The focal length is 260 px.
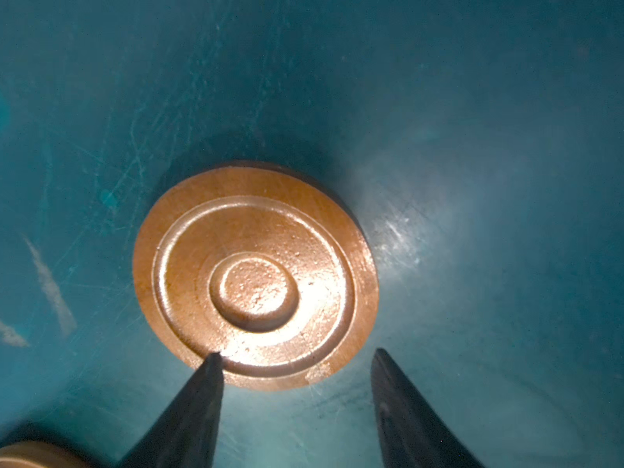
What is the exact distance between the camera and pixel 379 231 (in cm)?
11.7

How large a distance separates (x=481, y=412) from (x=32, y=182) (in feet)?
0.827

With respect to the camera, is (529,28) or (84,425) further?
(84,425)

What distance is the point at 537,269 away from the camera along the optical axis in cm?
12.5

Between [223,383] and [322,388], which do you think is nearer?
[223,383]

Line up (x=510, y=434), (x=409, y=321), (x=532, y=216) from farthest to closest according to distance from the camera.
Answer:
(x=510, y=434) → (x=409, y=321) → (x=532, y=216)

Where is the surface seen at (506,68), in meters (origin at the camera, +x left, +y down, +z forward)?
(-0.067, -0.054, 0.093)

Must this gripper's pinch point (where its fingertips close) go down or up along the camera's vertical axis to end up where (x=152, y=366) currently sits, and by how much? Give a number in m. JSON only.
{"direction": "down", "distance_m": 0.028}

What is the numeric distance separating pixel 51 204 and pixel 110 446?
0.542 ft

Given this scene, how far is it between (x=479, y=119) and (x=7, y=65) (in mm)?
179

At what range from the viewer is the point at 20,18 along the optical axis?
0.081m

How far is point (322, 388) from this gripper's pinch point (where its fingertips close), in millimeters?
71

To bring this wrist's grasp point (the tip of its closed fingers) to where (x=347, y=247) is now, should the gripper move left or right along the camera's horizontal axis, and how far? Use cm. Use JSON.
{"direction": "right", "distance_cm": 2.2}

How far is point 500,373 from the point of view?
15.0cm

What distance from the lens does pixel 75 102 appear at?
0.305ft

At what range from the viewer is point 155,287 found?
0.387 feet

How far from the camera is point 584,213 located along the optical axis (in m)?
0.115

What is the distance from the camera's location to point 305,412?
164mm

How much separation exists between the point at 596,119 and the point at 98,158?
192 millimetres

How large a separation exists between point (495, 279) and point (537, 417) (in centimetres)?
9.4

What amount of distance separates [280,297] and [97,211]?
9.1cm

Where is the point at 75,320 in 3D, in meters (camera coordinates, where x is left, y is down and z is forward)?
(0.129, 0.044, 0.137)

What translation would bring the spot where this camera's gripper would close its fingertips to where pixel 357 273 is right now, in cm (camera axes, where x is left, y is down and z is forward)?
(-2.6, -3.0, 1.2)

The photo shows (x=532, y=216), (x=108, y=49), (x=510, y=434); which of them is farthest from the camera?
(x=510, y=434)

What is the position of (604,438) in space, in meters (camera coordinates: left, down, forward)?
(-0.163, 0.108, 0.169)

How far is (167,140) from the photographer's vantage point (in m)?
0.100

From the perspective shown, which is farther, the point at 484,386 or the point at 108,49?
the point at 484,386
